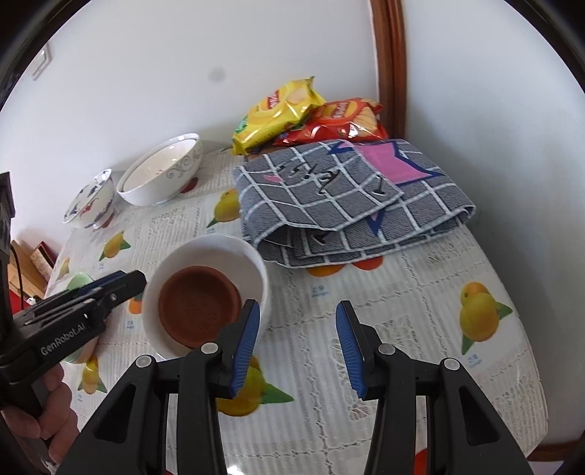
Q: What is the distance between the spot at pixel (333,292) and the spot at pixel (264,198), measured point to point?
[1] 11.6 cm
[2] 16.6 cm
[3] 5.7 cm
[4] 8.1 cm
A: 1
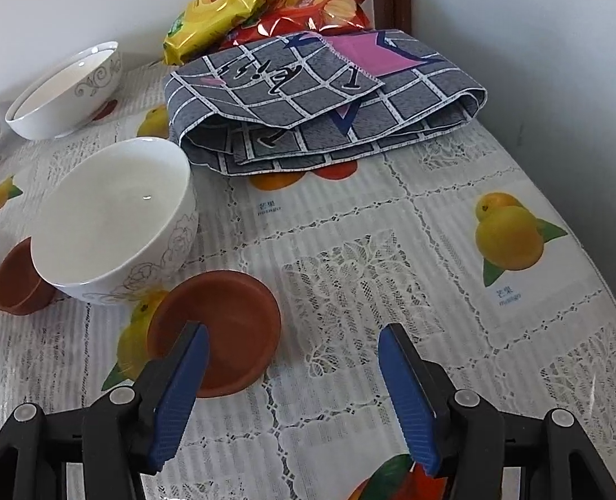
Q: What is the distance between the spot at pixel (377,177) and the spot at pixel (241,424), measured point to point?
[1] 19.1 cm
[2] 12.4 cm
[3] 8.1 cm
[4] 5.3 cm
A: 1
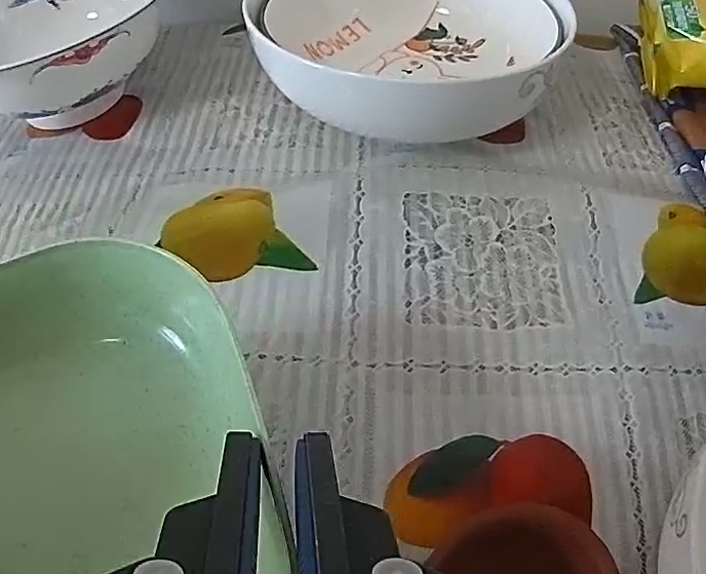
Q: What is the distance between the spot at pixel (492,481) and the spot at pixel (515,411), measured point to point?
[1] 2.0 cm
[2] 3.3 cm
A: 2
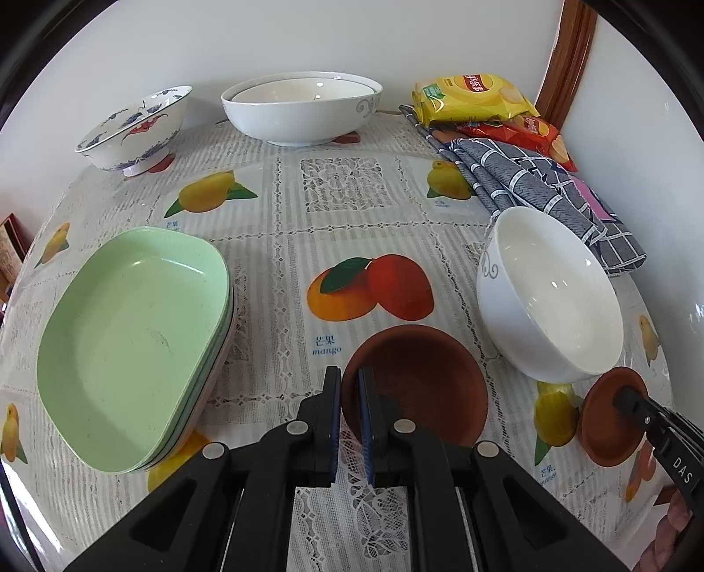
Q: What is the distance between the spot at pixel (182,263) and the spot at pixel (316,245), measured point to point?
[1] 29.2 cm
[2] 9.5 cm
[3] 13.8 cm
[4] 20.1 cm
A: 2
